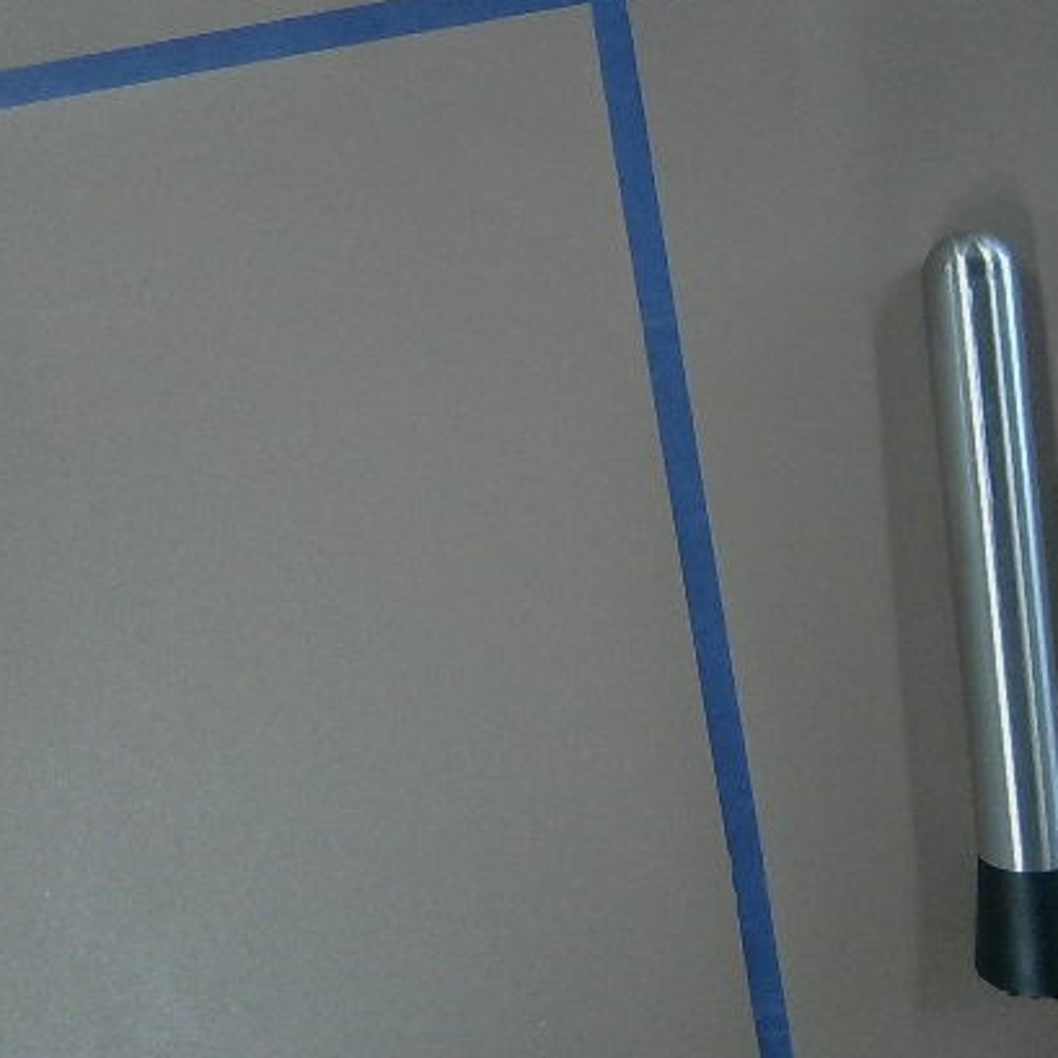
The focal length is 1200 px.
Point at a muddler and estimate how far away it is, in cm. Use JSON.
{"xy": [1002, 619], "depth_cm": 32.6}
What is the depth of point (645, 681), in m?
0.35
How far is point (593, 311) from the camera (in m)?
0.34
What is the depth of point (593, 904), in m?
0.35
